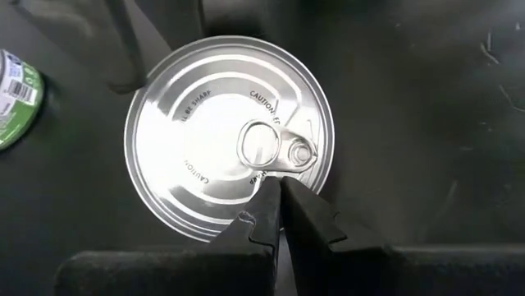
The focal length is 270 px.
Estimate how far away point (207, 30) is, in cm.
16.6
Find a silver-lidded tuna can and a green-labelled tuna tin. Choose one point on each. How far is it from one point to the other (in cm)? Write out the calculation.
Silver-lidded tuna can: at (230, 123), depth ≈ 12.9 cm
Green-labelled tuna tin: at (20, 78), depth ≈ 16.9 cm
Gap across the image ≈ 14.3 cm
Depth gap = 16.9 - 12.9 = 4.0 cm
Total distance = √(gap across the image² + depth gap²) = √(14.3² + 4.0²) = 14.8 cm
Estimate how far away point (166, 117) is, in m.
0.13
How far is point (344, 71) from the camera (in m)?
0.14
